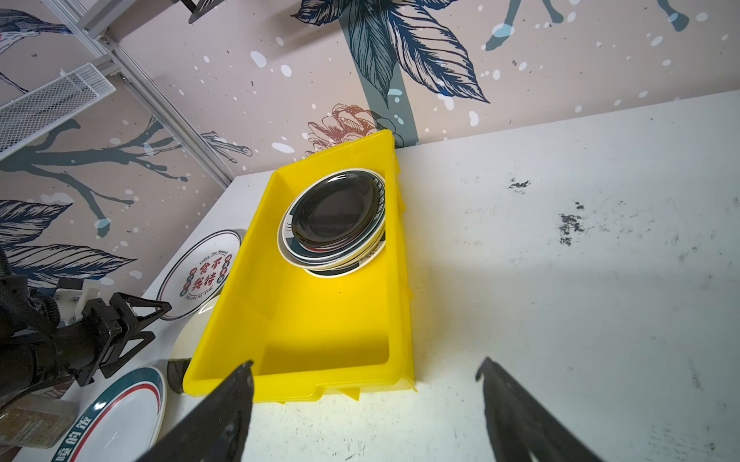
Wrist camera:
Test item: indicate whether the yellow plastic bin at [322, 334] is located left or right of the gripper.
Left.
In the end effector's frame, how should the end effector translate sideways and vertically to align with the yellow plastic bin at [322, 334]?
Left: 6.1 cm, down: 19.6 cm.
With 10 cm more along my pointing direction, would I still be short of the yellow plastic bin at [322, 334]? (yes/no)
Yes.
